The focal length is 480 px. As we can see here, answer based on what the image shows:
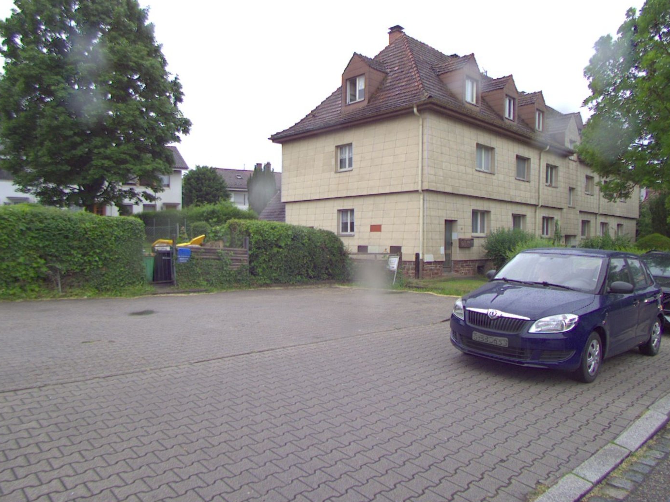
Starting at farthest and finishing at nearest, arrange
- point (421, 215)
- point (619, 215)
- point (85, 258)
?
point (619, 215)
point (421, 215)
point (85, 258)

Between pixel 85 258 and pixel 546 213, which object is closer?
pixel 85 258

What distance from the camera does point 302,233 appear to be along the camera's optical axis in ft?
55.9

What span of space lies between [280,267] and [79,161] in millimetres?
19659

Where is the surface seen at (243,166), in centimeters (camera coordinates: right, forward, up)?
(-1223, 6343, 1084)

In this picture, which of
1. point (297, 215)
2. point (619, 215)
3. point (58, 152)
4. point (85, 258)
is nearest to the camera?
point (85, 258)

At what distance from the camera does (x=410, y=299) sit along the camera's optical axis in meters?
12.9

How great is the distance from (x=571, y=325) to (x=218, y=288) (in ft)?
35.2

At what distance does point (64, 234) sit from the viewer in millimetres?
11394

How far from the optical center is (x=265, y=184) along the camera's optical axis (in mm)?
37762

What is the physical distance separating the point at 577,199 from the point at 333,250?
17678mm

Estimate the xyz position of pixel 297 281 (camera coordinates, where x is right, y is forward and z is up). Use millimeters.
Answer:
(-1323, 16622, -1006)

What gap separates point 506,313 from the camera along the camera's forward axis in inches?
217

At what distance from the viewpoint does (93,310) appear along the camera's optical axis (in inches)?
358

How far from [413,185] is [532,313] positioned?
1294 cm

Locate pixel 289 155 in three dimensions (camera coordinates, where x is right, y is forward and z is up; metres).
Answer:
(-2.16, 22.73, 4.33)

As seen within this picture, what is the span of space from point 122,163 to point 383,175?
1642 cm

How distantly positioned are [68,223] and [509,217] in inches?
714

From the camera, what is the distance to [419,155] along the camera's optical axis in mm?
17700

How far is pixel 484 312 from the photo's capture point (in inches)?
223

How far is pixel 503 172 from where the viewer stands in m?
21.5

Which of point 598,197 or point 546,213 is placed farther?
point 598,197

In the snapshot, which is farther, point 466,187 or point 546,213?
point 546,213
